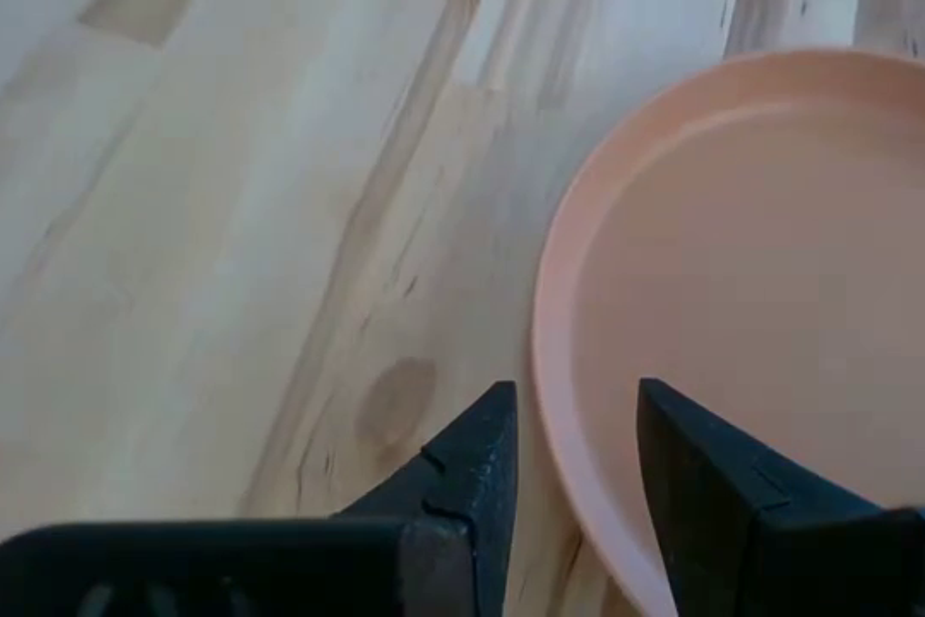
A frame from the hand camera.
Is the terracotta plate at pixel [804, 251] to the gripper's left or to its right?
right
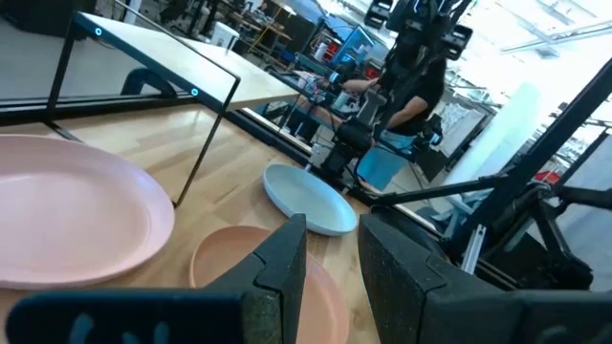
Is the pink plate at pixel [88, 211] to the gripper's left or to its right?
left
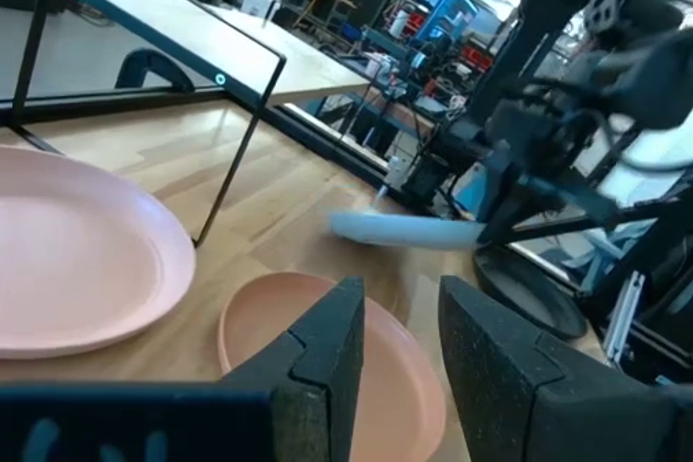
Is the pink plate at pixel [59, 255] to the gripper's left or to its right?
left
